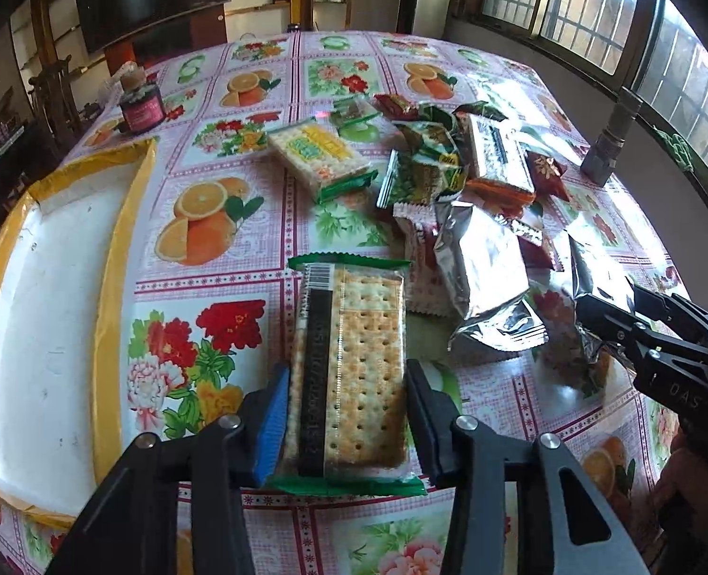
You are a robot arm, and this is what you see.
measured depth of the yellow-green cracker pack near [318, 159] (inches) = 7.6
distance from the yellow-green cracker pack near [318, 159] to the spot at pixel [498, 191] (inches) = 5.6
the pink checked cloth near [264, 249] z distance from camera (inches) = 6.8
the spot at pixel [498, 191] depth value (inches) = 8.1
